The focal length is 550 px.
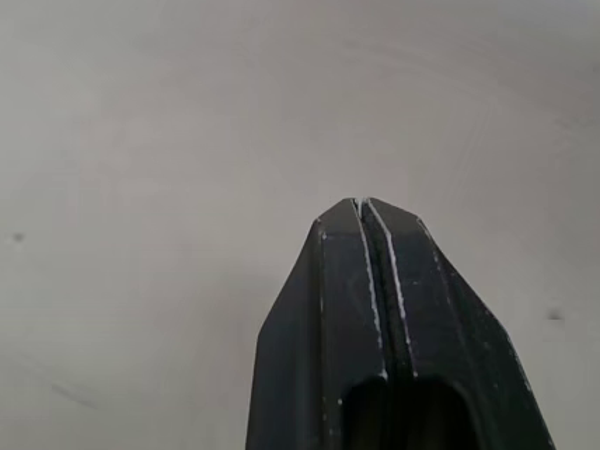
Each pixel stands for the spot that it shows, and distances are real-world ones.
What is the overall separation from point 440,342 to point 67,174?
12.3 centimetres

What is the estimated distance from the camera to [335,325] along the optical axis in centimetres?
6.3

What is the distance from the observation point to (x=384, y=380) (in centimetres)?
5.9

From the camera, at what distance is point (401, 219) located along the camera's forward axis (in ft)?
0.26

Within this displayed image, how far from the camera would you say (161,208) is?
14.9 cm

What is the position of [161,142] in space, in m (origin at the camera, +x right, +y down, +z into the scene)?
(-0.041, -0.025, 0.163)

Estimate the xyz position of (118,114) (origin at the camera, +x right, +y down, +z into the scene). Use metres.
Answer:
(-0.055, -0.034, 0.168)

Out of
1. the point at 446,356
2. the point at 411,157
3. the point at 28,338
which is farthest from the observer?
the point at 411,157

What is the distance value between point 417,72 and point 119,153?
10.8 cm

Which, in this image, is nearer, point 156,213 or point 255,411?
point 255,411

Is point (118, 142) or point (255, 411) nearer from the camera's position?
point (255, 411)

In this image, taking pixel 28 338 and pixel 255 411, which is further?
pixel 28 338

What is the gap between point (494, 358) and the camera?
6.3cm

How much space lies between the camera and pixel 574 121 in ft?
0.65

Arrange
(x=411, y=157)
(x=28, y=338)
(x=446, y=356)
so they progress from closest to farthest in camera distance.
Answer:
(x=446, y=356) < (x=28, y=338) < (x=411, y=157)

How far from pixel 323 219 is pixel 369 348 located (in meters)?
0.03

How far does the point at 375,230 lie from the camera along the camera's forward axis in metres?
0.08

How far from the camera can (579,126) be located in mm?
197

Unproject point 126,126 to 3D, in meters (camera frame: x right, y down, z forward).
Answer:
(-0.052, -0.030, 0.165)

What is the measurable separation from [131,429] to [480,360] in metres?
0.08

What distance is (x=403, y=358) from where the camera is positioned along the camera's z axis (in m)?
0.06

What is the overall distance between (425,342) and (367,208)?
0.091 ft
